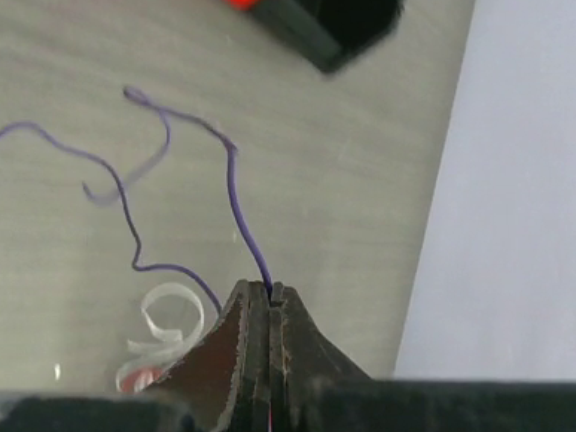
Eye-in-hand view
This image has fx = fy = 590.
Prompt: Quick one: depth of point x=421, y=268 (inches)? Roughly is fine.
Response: 31in

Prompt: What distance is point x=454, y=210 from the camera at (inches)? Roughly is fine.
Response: 31in

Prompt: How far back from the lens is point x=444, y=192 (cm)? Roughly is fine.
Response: 79cm

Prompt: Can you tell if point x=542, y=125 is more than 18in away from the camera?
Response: Yep

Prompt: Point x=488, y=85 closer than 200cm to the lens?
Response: Yep

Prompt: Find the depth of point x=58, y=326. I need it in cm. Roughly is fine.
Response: 36cm

